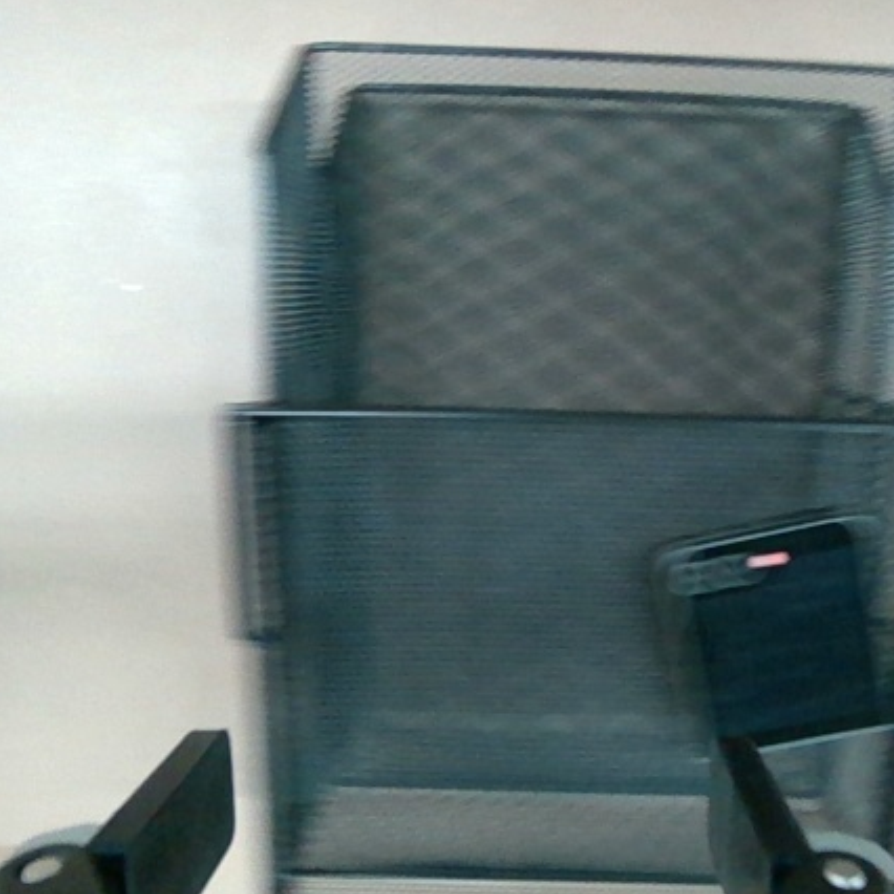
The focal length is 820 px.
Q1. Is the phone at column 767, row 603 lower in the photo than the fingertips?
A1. No.

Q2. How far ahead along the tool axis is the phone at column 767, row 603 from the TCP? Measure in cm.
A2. Roughly 12.6 cm.

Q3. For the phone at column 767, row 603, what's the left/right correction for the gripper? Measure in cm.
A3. Just about 9.6 cm right.

